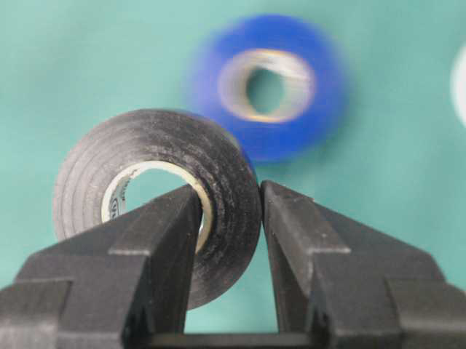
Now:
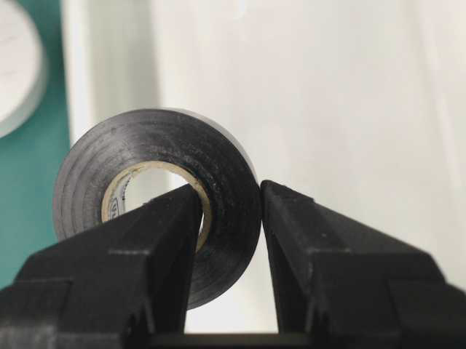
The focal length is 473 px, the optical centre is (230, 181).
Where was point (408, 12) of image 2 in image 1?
out of view
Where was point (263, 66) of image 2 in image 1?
out of view
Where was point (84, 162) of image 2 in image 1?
moved
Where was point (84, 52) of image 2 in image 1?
out of view
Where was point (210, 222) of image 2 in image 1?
moved
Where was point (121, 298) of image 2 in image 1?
on the gripper
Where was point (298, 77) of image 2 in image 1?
out of view
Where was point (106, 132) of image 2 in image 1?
moved
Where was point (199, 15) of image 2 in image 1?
out of view
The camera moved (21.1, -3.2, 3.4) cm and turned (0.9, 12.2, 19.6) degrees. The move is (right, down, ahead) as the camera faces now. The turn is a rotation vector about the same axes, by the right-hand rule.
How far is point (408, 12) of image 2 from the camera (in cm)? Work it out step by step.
In image 1: out of view, so can't triangulate
Depth ~ 28.3 cm
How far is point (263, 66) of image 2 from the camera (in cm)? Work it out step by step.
In image 1: out of view, so can't triangulate
Depth ~ 26.4 cm
